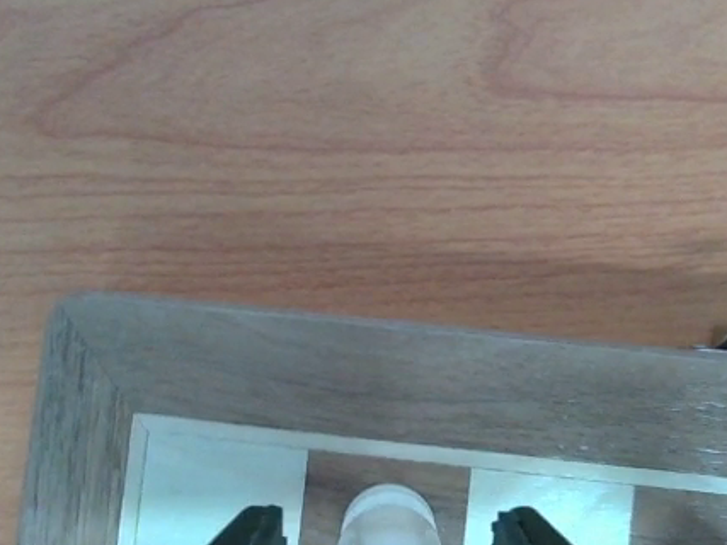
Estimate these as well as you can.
Prompt: Am I right that point (302, 358) is closer to the camera than point (184, 91), or not? Answer yes or no.
Response: Yes

Prompt: Am I right that point (349, 252) is closer to the camera than point (257, 315), or not? Answer yes or no.
Response: No

Prompt: Am I right that point (402, 413) is closer to the camera than point (288, 188), or not? Answer yes or no.
Response: Yes

Prompt: Camera-to-point (356, 508) range? Use a full sentence.
Response: Looking through the camera, point (356, 508) is about 4.6in away.

Prompt: Not the pixel distance, the real one: how far is point (288, 188) from point (356, 508)? Use a full sentence.
Response: The actual distance between point (288, 188) and point (356, 508) is close to 2.9in.

